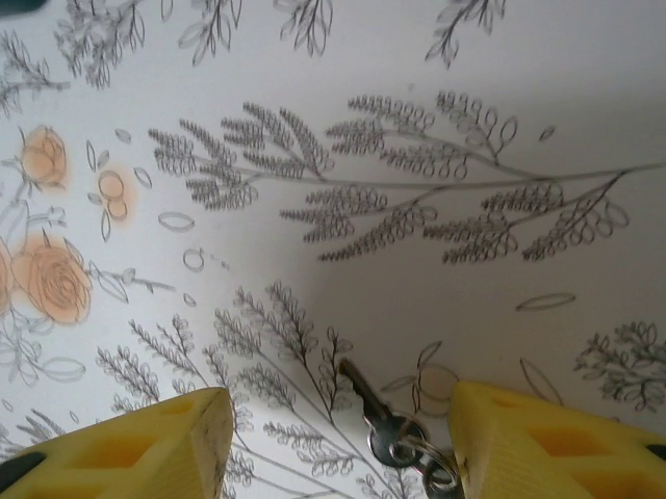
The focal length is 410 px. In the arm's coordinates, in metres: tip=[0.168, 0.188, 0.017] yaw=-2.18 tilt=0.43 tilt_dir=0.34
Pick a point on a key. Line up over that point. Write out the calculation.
Key: pixel (380, 416)
Spot straight below the gripper: (351, 387)
Error right in the image: about 0.007 m
Error up in the image: about -0.006 m
Image right, in the arm's axes = (cos(yaw), sin(yaw)) = (cos(-2.18), sin(-2.18)) = (-0.572, -0.820)
Image up, in the arm's axes = (-sin(yaw), cos(yaw)) = (0.820, -0.572)
Move = error right * image right + error up * image up = 0.007 * (-0.572, -0.820) + (-0.006) * (0.820, -0.572) = (-0.009, -0.002) m
Target = tip + move = (0.168, 0.188) + (-0.009, -0.002) = (0.159, 0.186) m
Length of the move = sqrt((-0.009)^2 + (-0.002)^2) = 0.009 m
Lined up to begin with (within 0.02 m)? 0.009 < 0.02, so yes
